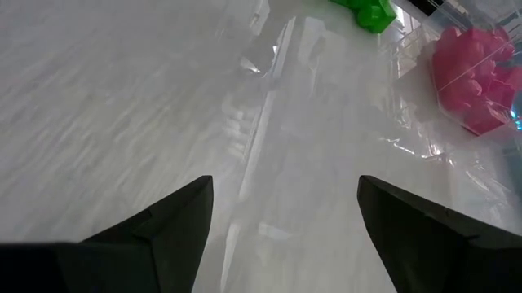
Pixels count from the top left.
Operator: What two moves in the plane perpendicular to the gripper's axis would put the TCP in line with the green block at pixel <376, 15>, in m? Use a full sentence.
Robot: The gripper should go 0.144 m to the right and 0.096 m up.
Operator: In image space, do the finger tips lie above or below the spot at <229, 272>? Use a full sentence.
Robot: In the image, the finger tips are above the spot at <229, 272>.
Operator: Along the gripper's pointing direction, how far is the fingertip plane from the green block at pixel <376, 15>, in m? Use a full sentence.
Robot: To be level with the green block at pixel <376, 15>, the gripper must still advance 0.295 m.
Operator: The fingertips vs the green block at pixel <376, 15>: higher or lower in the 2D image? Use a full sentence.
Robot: The fingertips are lower in the 2D image.
